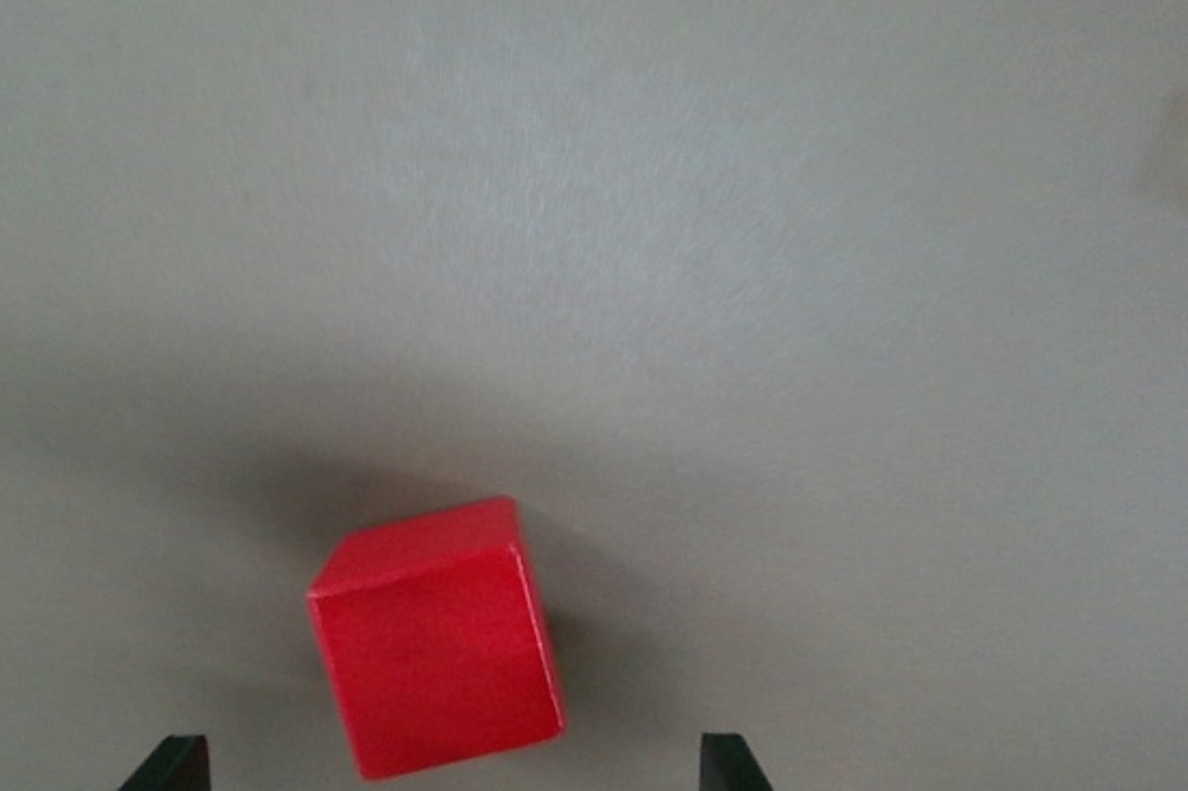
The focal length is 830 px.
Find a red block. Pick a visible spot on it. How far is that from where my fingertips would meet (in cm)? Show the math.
Where the fingertips would meet: at (456, 754), depth ≈ 16.4 cm
Red block: at (427, 618), depth ≈ 18.2 cm
Forward = object depth - fingertip depth = 18.2 - 16.4 = 1.8 cm
Right of the fingertips ≈ -0.7 cm
Down from the fingertips ≈ -2.3 cm
Total distance = sqrt(forward^2 + right^2 + down^2) = sqrt(1.8^2 + (-0.7)^2 + (-2.3)^2) = 3.0 cm
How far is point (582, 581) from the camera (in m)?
0.237
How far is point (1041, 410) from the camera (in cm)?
23.3
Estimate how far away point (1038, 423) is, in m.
0.234
